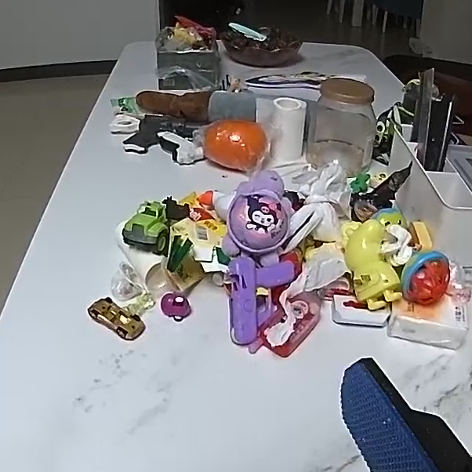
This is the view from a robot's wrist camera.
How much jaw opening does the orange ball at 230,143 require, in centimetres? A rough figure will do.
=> That'd be about 11 cm.
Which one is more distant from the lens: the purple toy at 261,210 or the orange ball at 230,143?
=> The orange ball is more distant.
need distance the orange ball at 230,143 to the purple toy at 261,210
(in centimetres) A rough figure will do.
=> Around 26 cm.
